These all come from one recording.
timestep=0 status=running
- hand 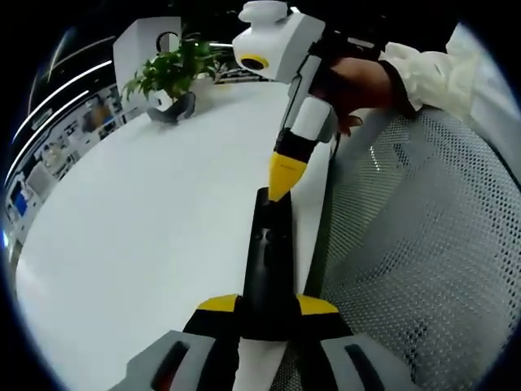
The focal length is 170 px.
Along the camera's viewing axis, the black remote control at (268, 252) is 122 millimeters out.
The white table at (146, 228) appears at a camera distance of 169 millimeters.
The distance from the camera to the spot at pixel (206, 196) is 203 millimeters.
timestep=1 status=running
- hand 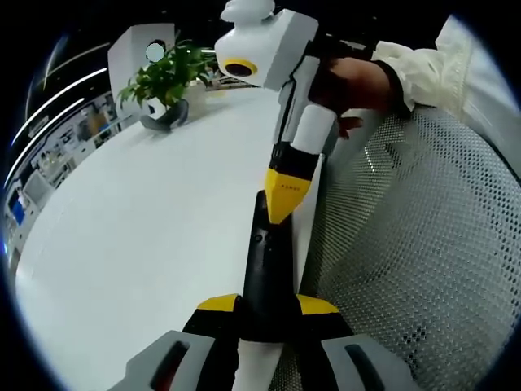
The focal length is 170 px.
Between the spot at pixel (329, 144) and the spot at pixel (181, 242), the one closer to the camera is the spot at pixel (329, 144).
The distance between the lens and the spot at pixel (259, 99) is 692 millimeters.
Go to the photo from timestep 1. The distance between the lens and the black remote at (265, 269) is 116 millimeters.
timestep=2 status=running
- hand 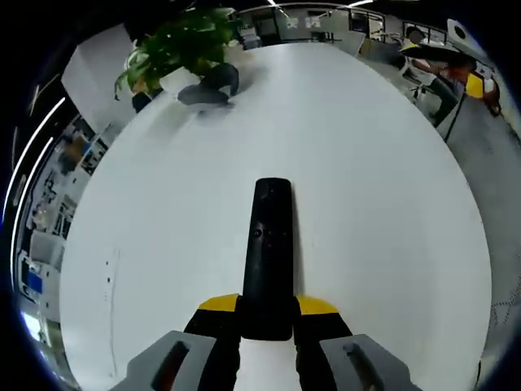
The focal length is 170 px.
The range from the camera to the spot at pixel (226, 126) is 281 millimeters.
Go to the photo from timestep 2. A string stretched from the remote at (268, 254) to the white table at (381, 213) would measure 127 millimeters.
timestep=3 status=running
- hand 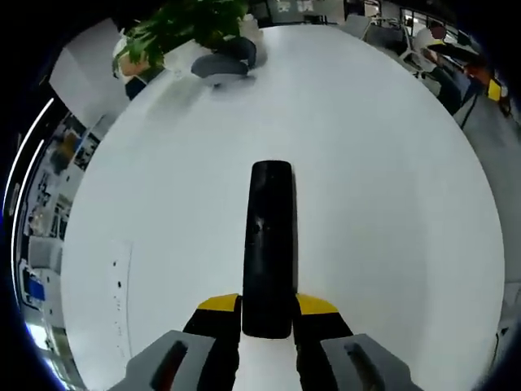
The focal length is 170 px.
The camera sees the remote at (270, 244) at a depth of 131 millimeters.
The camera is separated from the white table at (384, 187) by 144 millimeters.
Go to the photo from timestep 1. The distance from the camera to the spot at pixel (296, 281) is 126 millimeters.
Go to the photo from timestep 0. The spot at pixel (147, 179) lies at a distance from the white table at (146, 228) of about 116 millimeters.
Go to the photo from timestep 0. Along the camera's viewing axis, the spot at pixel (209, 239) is 161 millimeters out.
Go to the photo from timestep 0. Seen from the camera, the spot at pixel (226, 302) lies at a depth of 89 millimeters.
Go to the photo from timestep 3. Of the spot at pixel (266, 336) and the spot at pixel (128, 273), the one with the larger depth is the spot at pixel (128, 273).
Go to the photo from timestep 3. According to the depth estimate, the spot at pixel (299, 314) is 81 millimeters from the camera.
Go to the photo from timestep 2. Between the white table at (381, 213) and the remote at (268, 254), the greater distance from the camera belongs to the white table.
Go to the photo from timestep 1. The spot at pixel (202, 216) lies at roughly 188 millimeters from the camera.
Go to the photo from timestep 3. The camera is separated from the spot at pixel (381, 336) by 94 millimeters.
